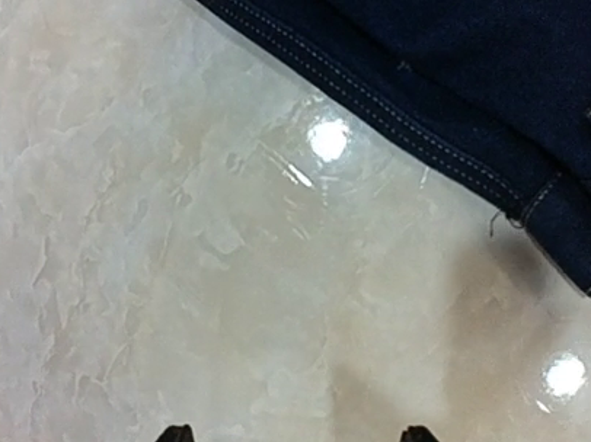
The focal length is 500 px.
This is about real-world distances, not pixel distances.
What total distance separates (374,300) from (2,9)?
0.847 feet

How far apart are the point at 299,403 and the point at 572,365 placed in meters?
0.117

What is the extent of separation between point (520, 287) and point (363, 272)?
0.064 m

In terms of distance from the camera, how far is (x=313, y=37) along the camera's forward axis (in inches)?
7.27

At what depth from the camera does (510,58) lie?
0.512 ft

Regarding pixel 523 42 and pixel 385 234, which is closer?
pixel 523 42

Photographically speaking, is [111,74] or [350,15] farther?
[111,74]

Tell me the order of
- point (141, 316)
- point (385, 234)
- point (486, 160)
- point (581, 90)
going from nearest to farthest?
point (581, 90) < point (486, 160) < point (385, 234) < point (141, 316)

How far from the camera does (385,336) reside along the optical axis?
0.194 m

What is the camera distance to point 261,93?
203mm

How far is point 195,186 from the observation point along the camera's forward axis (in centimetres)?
21.0

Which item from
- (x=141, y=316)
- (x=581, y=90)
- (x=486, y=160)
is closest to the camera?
(x=581, y=90)

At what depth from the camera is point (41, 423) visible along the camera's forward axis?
0.235 m

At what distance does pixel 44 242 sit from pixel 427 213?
0.184 metres

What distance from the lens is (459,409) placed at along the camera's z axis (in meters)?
0.188

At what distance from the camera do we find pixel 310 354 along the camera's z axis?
20.1 cm

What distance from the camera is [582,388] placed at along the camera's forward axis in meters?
0.176

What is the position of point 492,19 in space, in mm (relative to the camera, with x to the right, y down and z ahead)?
(71, -71, 157)

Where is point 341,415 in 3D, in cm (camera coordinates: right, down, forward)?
(1.9, 8.3, 19.9)

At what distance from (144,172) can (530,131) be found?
16.1 centimetres

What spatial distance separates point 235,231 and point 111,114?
0.273 feet

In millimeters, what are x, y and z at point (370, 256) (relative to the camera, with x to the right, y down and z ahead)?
(30, 14, 195)

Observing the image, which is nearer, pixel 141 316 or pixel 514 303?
pixel 514 303
